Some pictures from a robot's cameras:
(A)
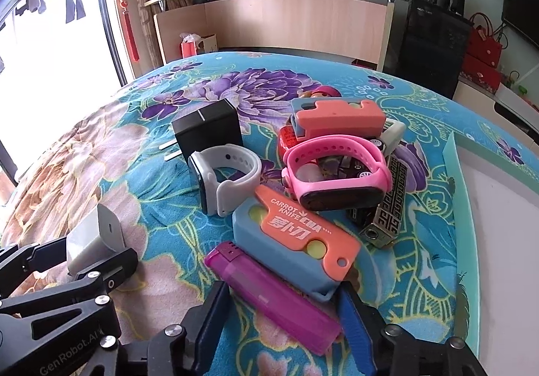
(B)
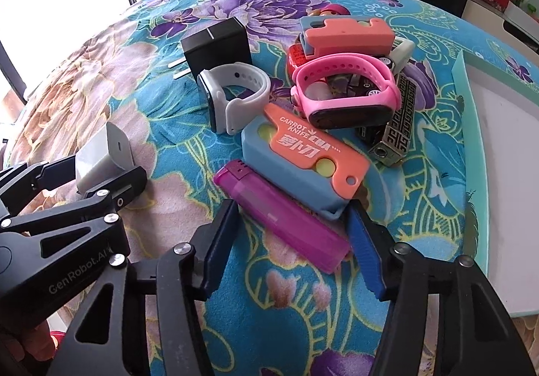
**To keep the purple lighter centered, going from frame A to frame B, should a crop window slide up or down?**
up

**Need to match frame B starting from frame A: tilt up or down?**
down

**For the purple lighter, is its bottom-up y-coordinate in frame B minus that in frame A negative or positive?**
positive

